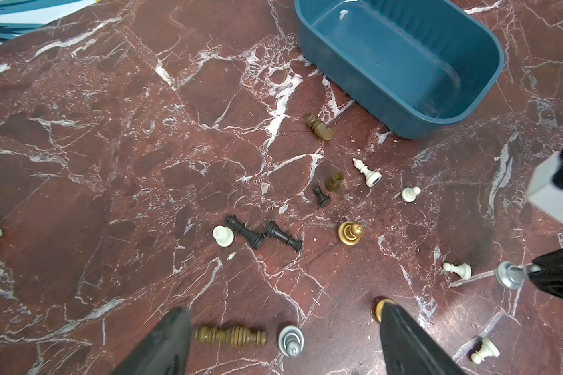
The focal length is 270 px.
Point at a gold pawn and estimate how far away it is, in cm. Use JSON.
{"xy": [239, 336], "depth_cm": 25.3}
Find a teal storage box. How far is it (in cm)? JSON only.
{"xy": [415, 59], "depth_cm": 39.0}
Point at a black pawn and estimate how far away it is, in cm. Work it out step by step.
Location: (255, 238)
Edges: (225, 220), (261, 243)
Apparent span = sqrt((261 - 225)^2 + (243 - 220)^2) = 43 px
True span: about 4.7 cm
Distance from the camera = focal length * true span / apparent span = 270 * 4.7 / 43 = 29.5 cm
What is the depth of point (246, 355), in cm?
26.1
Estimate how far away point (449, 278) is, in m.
0.295
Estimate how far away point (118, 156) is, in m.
0.320
